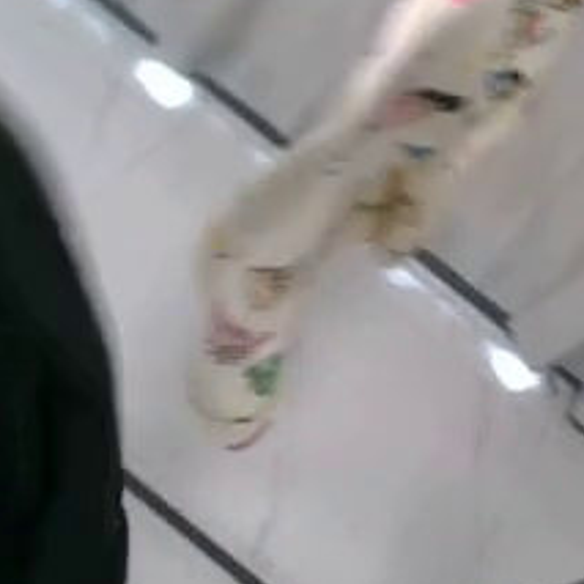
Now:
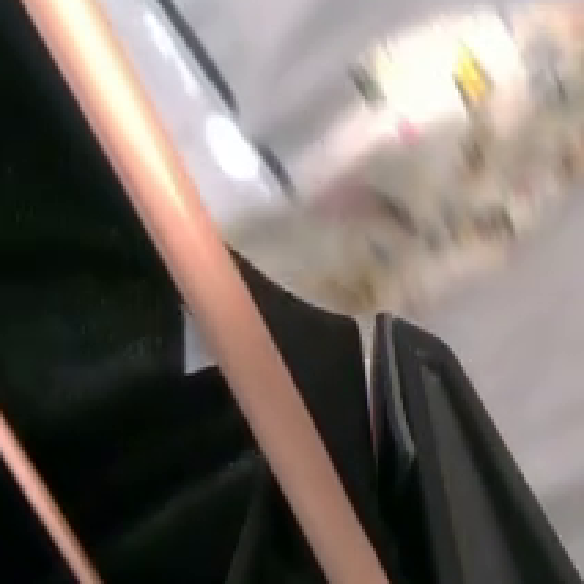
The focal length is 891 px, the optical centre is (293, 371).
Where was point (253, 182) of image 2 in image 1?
[191, 107]
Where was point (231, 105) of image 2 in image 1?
[150, 38]
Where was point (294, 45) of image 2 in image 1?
out of view
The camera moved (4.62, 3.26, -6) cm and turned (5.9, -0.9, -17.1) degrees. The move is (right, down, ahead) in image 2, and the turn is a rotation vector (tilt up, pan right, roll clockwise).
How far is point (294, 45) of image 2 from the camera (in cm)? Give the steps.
In image 1: out of view, so can't triangulate
Depth ≈ 153.5 cm
